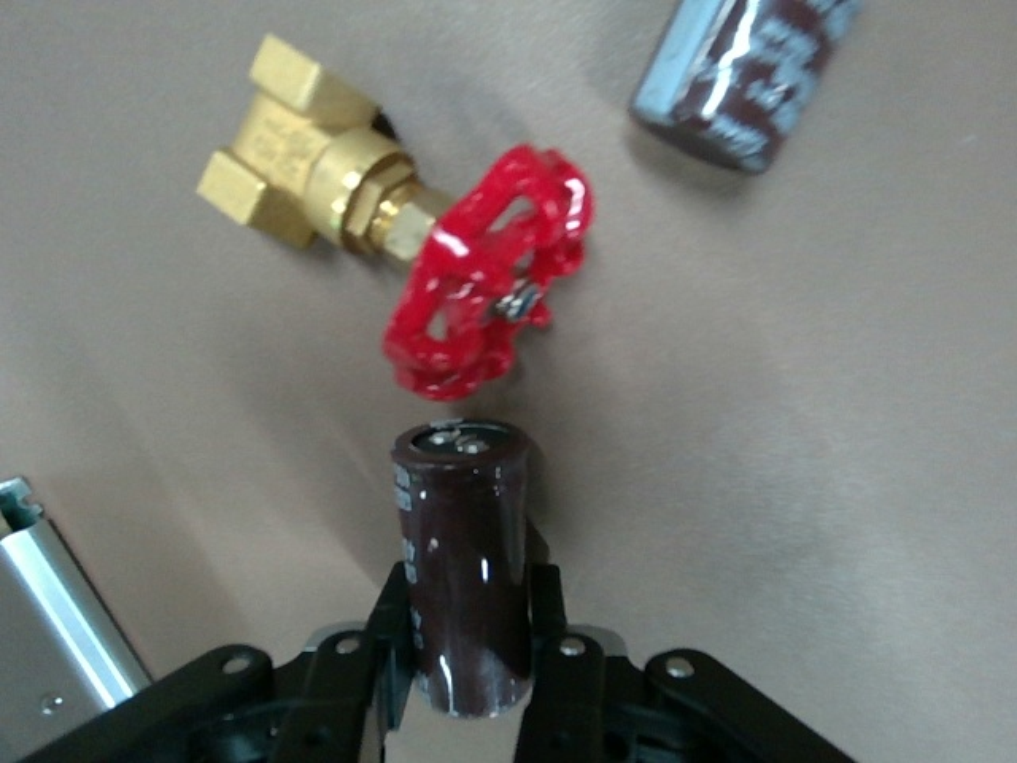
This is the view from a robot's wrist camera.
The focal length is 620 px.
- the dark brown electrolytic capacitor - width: 3 centimeters
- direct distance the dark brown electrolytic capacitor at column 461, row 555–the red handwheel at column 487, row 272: 6 centimeters
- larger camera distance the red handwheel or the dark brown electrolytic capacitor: the dark brown electrolytic capacitor
